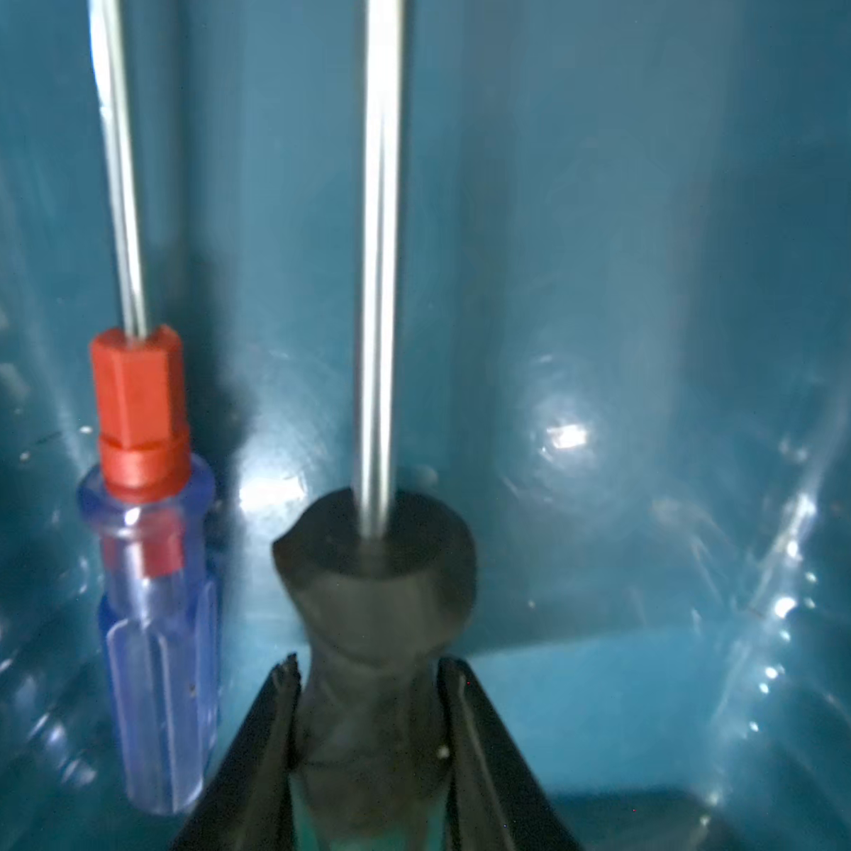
Looking down from my wrist, is the storage box at (720, 369) off to my left?

No.

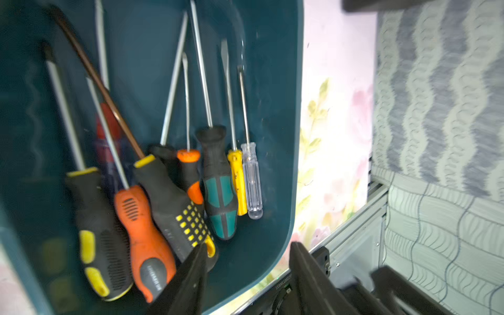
Looking down from my wrist, is the yellow-checked screwdriver at (177, 206) off to my left?

Yes.

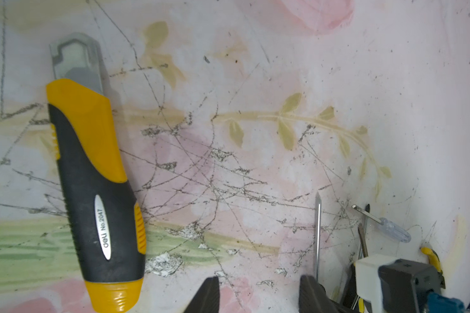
Looking down from my wrist, is the knife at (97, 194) off to my left?

Yes.

